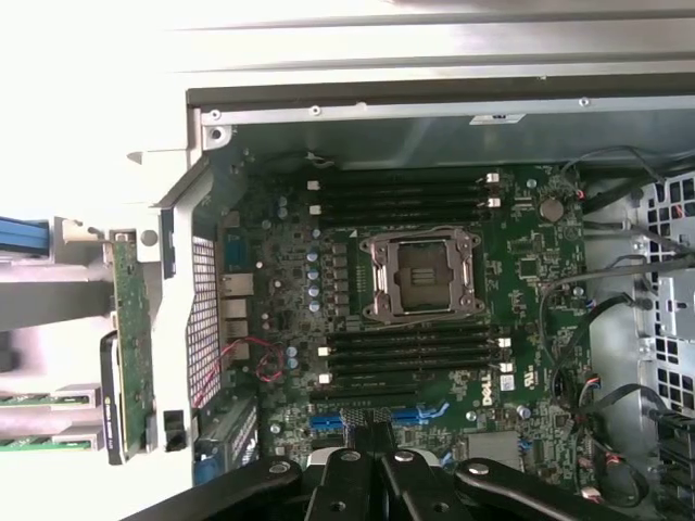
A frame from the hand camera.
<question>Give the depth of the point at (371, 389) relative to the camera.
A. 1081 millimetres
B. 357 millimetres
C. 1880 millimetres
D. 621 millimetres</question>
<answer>B</answer>
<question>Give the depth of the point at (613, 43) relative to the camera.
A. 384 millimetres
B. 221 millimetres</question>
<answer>A</answer>
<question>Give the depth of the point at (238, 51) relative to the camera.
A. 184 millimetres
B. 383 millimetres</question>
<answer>B</answer>
